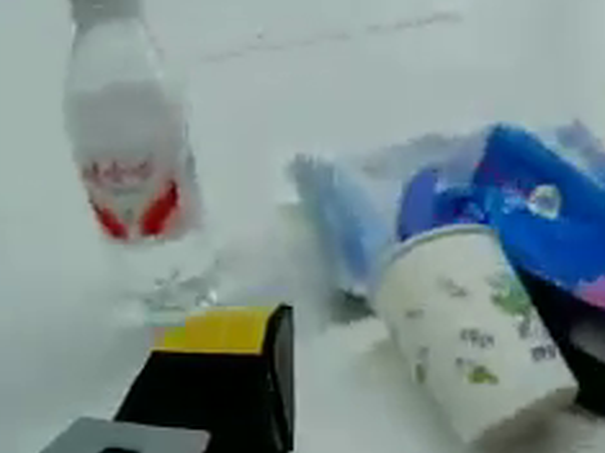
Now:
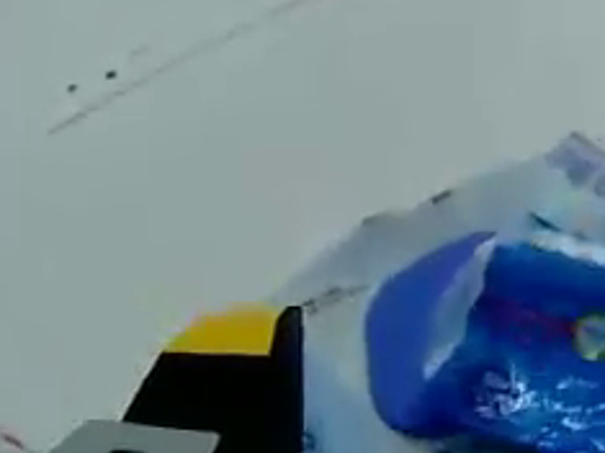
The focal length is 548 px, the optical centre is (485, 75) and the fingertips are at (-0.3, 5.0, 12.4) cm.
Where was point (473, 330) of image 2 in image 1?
[470, 182]
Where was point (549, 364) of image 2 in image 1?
[512, 207]
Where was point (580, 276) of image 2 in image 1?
[544, 160]
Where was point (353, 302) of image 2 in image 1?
[398, 174]
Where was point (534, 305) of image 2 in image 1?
[510, 171]
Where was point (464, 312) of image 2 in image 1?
[467, 174]
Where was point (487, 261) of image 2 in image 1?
[489, 137]
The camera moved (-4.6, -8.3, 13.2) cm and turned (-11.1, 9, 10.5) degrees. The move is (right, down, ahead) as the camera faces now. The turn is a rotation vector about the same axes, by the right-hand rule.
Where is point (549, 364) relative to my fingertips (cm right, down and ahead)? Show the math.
Match in image 1: (512, 207)
Lens distortion: too large to triangulate
Depth ≈ 16.9 cm
Right of the camera ≈ 2.2 cm
Down from the camera ≈ 9.9 cm
Offset = (right, down, depth) - fingertips = (2.2, 9.9, 16.9) - (-0.3, 5.0, 12.4) = (2.5, 4.9, 4.5) cm
Would the fingertips close on that exact spot? no
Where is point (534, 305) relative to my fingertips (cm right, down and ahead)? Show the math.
Match in image 1: (510, 171)
Lens distortion: large, but it mostly cancels out here
Without the rotation = (510, 171) rotated by (11.1, -9, -10.5) degrees = (431, 66)
Disparity in y = 66 - 305 = -239 px
Pixels from centre = 66 - 75 = -9 px
Depth = (focal length * move down - pixels from centre * move ahead) / disparity = (548 * (-8.3) - (-9) * 13.2) / (-239) = (-4548.4 - (-118.8)) / (-239) = -4429.6 / (-239) = 18.5 cm
Right of the camera ≈ 1.7 cm
Down from the camera ≈ 8.3 cm
Offset = (right, down, depth) - fingertips = (1.7, 8.3, 18.5) - (-0.3, 5.0, 12.4) = (2.0, 3.3, 6.1) cm
Would the fingertips close on that exact spot? no
